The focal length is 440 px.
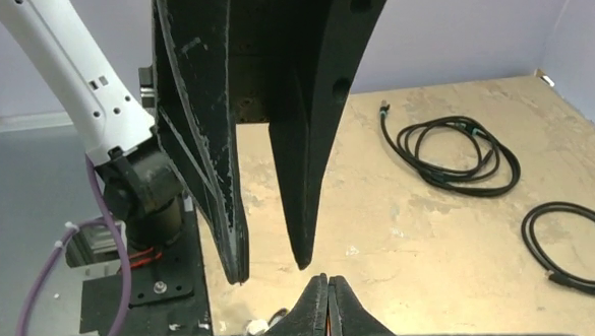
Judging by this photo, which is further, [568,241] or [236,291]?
[568,241]

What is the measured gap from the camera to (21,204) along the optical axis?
594mm

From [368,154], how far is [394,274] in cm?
22.2

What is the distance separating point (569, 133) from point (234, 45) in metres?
0.761

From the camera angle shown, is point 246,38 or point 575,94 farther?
point 575,94

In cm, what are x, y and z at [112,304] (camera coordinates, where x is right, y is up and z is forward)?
(-19.9, -14.8, 48.7)

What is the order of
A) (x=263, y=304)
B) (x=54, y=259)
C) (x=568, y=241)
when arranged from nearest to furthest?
1. (x=263, y=304)
2. (x=54, y=259)
3. (x=568, y=241)

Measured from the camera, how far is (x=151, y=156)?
45.5cm

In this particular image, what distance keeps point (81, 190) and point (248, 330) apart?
1.021 ft

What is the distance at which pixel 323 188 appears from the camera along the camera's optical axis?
2.071ft

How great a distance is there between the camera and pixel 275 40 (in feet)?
0.573

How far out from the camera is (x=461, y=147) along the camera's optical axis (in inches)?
27.75

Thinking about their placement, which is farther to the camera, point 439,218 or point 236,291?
point 439,218

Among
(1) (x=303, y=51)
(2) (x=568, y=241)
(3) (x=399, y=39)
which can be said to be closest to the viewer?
(1) (x=303, y=51)

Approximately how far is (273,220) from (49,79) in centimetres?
29.4

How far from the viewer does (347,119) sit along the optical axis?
0.757 metres

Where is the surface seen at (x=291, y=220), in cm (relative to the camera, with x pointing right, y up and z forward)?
(-0.2, -2.4, 19.6)

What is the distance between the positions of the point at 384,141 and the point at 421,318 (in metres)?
0.314

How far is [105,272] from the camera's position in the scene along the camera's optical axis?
0.515 metres

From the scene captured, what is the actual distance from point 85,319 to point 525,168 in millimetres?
637

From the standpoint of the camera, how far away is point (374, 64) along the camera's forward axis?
2.677 feet

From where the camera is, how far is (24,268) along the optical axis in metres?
0.520

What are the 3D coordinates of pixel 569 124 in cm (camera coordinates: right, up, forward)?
(49.4, 8.0, 76.5)
